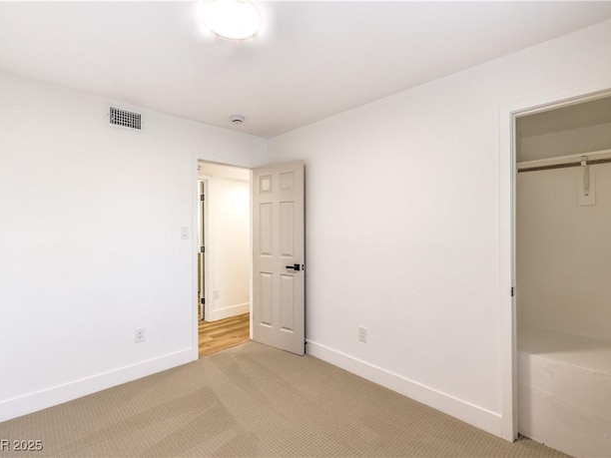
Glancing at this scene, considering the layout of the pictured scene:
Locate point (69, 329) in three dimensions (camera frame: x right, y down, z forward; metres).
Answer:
(-1.82, 0.78, 2.29)

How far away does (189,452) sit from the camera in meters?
1.76

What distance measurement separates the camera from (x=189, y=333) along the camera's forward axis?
2.97 metres

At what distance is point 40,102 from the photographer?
2.17 metres

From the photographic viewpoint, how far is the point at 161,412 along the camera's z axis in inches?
84.0

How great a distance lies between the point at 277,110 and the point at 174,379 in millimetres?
2570

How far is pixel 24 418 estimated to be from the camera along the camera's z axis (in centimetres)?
204

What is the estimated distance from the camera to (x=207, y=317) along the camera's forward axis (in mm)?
4363

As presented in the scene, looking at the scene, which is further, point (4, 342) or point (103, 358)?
point (103, 358)

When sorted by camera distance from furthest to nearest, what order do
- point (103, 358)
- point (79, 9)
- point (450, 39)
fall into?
point (103, 358) > point (450, 39) > point (79, 9)

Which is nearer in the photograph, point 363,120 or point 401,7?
point 401,7

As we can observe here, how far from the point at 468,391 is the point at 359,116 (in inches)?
91.0

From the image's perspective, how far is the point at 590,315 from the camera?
7.95ft

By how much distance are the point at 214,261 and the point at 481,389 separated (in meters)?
3.53

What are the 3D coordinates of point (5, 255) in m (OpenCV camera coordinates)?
(-2.06, 0.19, 2.03)

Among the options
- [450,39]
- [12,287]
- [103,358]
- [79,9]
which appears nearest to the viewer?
[79,9]

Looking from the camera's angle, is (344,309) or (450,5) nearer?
(450,5)

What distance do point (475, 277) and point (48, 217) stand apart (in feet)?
10.1

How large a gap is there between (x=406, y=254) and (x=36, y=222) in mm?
2776

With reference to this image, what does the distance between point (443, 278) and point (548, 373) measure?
789mm

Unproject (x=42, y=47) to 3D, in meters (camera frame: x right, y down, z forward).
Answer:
(-1.57, -1.08, 1.77)

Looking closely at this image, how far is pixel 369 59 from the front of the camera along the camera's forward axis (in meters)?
1.94

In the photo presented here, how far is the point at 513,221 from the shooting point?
1901 mm
